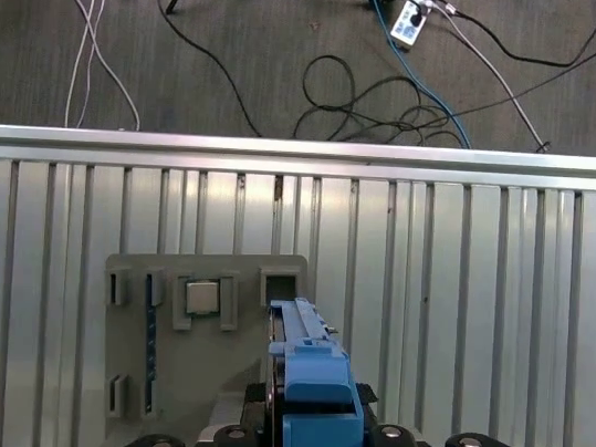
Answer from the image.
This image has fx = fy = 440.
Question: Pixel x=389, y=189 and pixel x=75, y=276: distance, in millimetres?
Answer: 344 mm

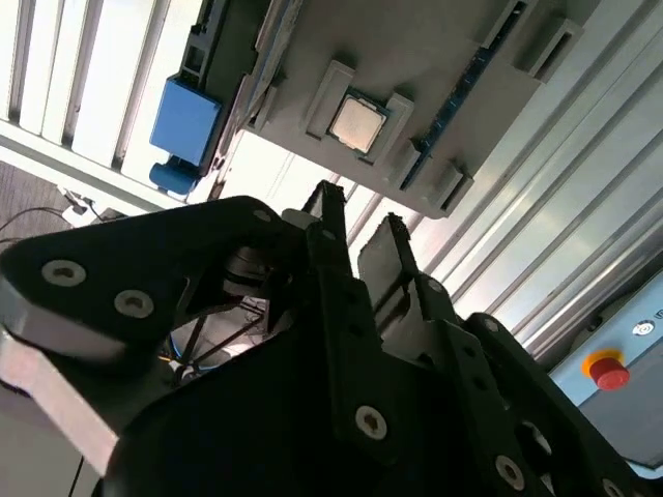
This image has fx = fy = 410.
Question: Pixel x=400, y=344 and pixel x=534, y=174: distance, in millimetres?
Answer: 270 mm

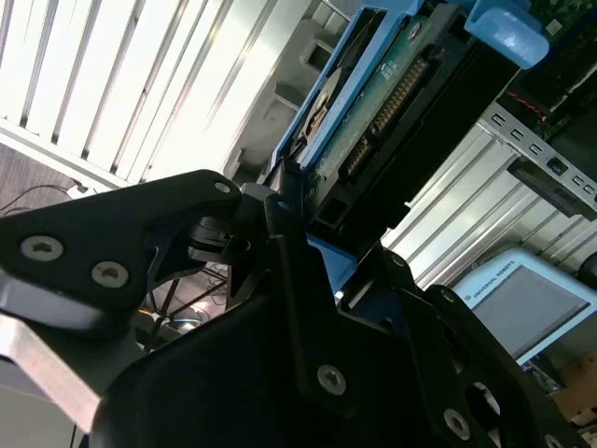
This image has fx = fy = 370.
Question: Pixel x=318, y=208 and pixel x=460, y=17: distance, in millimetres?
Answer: 68 mm

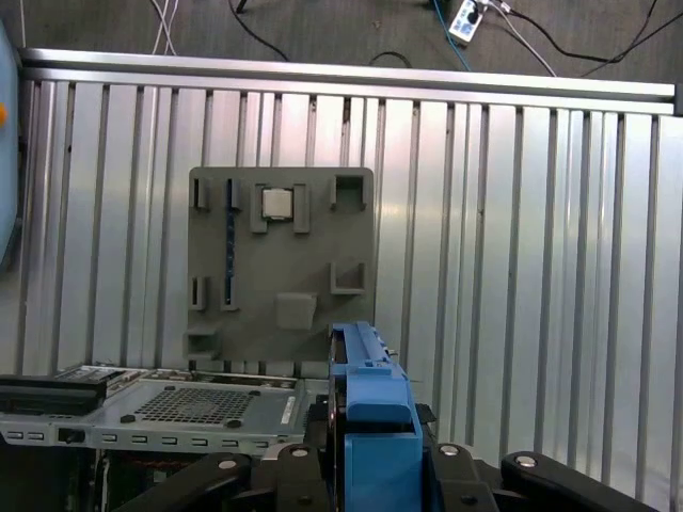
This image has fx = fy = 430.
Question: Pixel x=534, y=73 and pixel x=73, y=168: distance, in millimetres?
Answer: 1366 mm

